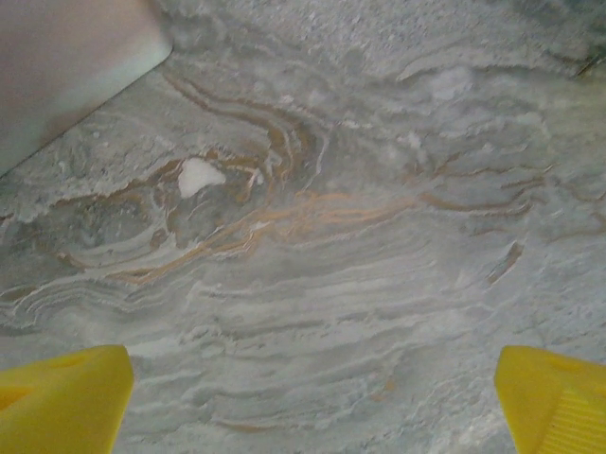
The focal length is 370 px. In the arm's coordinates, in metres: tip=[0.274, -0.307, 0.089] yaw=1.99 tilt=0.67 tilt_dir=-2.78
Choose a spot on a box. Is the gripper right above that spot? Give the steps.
Box: at (66, 66)
Spot straight below the gripper: (305, 342)
Offset right in the picture ~ -0.098 m
Offset up in the picture ~ 0.110 m
Picture right, in the arm's axes = (cos(yaw), sin(yaw)) = (cos(1.99), sin(1.99)) = (-0.407, 0.913)
Picture up, in the arm's axes = (-sin(yaw), cos(yaw)) = (-0.913, -0.407)
Move = offset right * picture right + offset up * picture up = -0.098 * (-0.407, 0.913) + 0.110 * (-0.913, -0.407) = (-0.061, -0.134) m
Goal = tip + move = (0.274, -0.307) + (-0.061, -0.134) = (0.213, -0.441) m
Distance to move = sqrt((-0.061)**2 + (-0.134)**2) = 0.147 m
Lined up (within 0.02 m)? 0.147 >= 0.02, so no
